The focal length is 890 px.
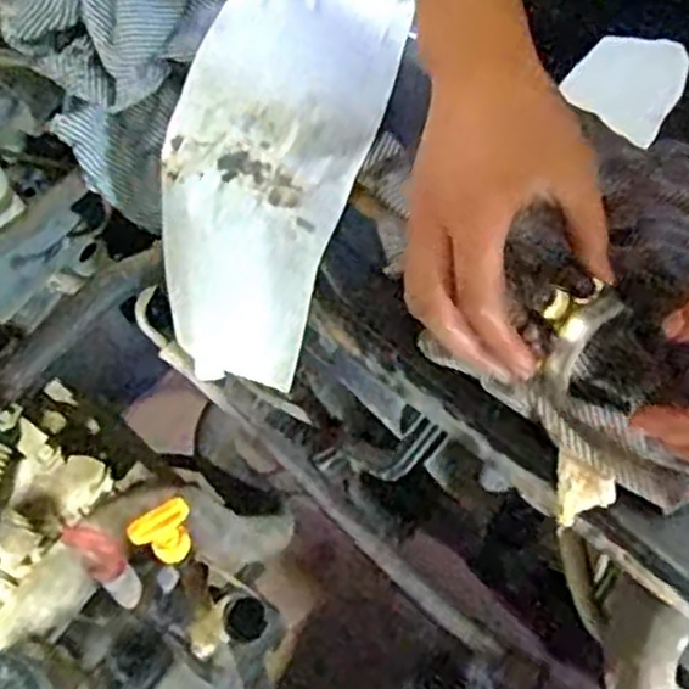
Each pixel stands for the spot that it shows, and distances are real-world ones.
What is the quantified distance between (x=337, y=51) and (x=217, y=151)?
115mm

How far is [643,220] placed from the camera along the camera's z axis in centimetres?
52.2

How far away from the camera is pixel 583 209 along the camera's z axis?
0.433 meters

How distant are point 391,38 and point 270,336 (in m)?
0.240

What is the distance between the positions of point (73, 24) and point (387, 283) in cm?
24.2

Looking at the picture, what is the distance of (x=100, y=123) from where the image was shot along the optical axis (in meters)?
0.557

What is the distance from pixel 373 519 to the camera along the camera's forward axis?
0.876 meters

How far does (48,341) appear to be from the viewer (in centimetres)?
57.1

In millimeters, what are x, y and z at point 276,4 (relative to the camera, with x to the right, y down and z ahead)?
(-46, -230, 576)

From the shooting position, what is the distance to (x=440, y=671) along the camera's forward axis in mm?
981

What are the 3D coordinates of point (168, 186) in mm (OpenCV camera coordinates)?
(-108, -99, 540)

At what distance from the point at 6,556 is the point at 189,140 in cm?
38.4

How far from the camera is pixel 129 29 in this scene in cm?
51.6

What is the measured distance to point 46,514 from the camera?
728 millimetres

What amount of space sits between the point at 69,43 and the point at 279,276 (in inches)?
7.57

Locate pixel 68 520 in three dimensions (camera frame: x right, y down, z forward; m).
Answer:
(-0.222, 0.137, 0.737)

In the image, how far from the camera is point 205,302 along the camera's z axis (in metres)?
0.550

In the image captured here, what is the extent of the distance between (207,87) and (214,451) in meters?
0.521
